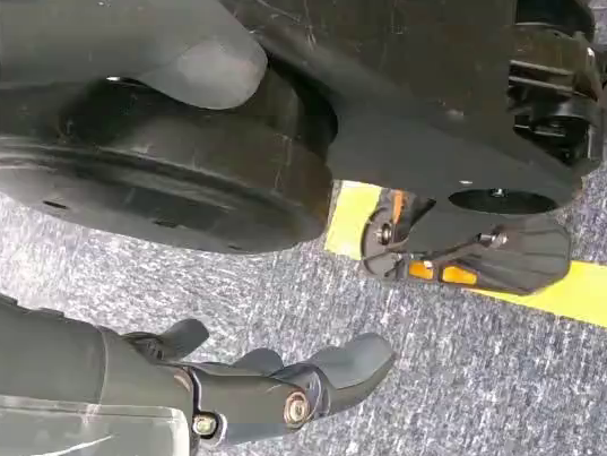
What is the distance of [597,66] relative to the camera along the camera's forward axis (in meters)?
0.32

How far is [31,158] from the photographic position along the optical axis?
140mm

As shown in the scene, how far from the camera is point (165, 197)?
0.496ft

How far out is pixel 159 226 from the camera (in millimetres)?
175

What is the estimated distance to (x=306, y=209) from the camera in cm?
18.2

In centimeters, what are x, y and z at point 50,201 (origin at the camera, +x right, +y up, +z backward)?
(-8.9, 0.9, -16.4)

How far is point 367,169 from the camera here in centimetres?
29.8

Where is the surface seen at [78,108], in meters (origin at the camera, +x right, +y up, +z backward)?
(-0.065, 0.035, -0.135)

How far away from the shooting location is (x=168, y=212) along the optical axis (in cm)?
16.2

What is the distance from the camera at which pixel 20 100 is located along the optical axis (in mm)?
136

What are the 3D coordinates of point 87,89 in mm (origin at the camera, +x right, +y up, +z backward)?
(-63, 40, -136)

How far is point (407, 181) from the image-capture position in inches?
12.79
